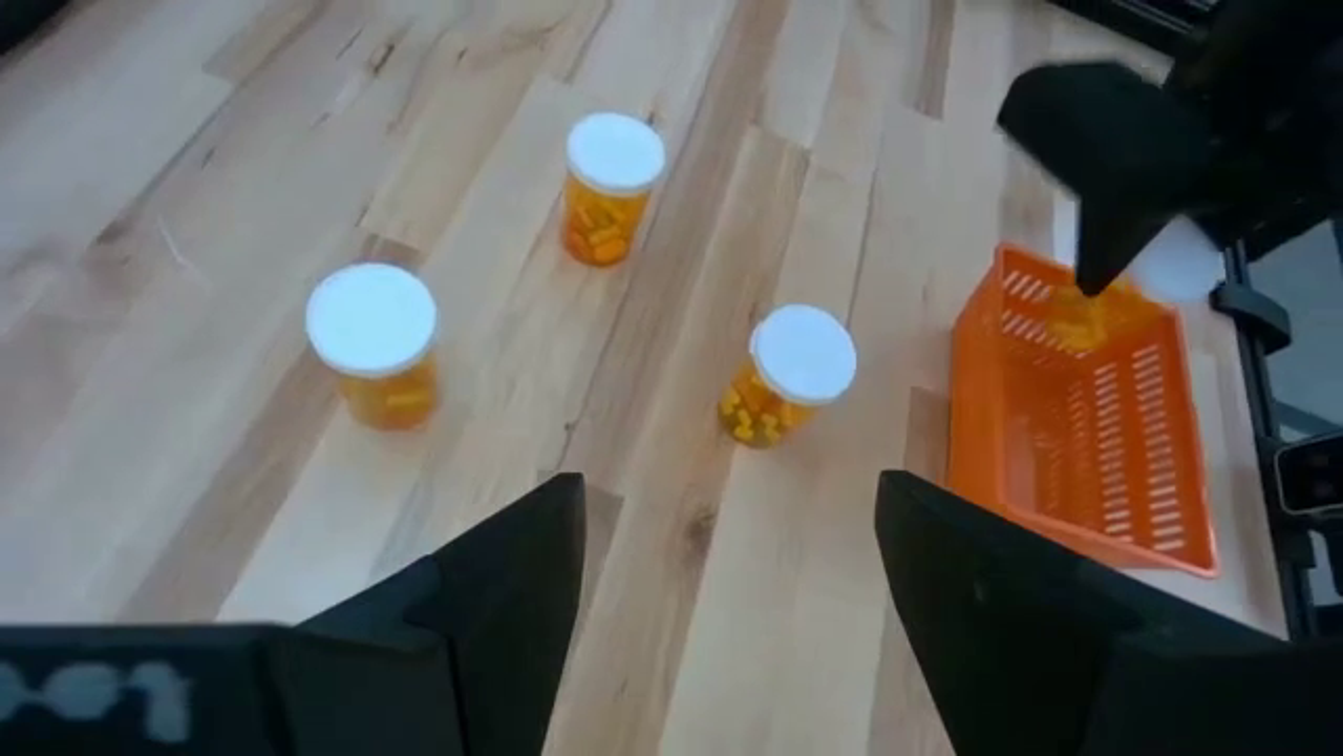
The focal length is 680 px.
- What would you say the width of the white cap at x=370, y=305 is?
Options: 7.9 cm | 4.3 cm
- 4.3 cm
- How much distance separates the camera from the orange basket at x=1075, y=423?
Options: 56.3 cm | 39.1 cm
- 39.1 cm
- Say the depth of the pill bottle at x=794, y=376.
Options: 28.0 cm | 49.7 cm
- 28.0 cm
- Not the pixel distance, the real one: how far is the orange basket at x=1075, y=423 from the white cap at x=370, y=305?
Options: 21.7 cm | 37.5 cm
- 37.5 cm
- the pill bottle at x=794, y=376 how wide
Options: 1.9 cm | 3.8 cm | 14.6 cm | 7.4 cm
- 3.8 cm
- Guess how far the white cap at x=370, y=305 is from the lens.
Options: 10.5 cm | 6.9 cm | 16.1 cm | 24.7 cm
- 24.7 cm
